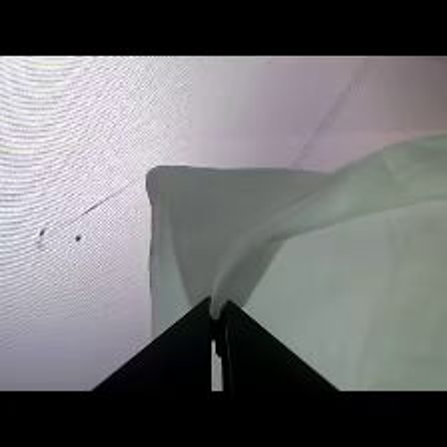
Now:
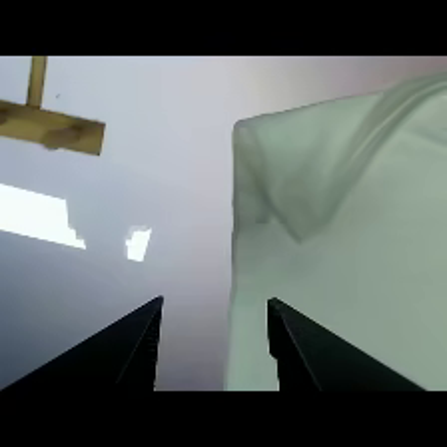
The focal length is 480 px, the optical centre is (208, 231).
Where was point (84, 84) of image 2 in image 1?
out of view
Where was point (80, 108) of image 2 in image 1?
out of view
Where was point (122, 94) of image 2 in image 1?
out of view
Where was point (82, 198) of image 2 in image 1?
out of view
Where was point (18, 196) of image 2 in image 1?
out of view
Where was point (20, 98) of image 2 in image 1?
out of view
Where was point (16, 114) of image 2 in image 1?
out of view
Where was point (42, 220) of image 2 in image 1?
out of view
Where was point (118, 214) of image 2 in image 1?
out of view
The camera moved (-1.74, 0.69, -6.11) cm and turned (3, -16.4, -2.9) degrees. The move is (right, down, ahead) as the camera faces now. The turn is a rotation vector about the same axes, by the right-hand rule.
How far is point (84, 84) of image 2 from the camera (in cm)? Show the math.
In image 1: out of view, so can't triangulate
Depth ≈ 28.6 cm
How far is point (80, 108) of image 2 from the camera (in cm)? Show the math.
In image 1: out of view, so can't triangulate
Depth ≈ 28.9 cm
